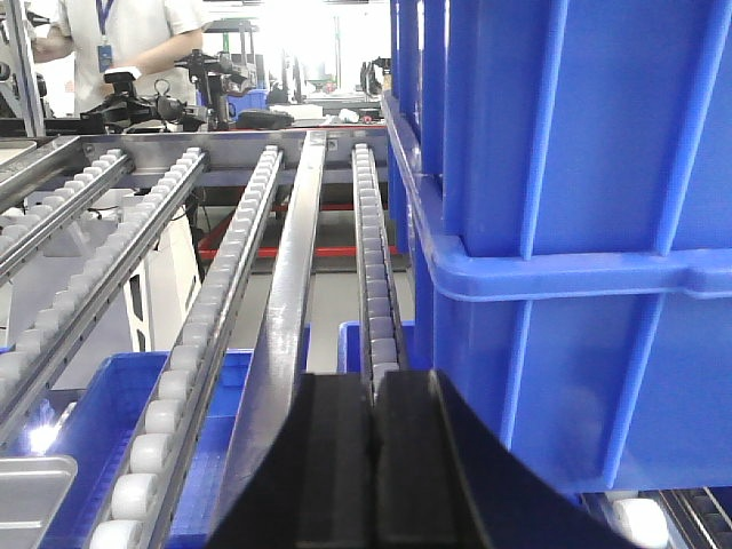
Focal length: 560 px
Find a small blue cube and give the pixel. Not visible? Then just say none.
none

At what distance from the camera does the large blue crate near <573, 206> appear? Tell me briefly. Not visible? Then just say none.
Close to 10 in.

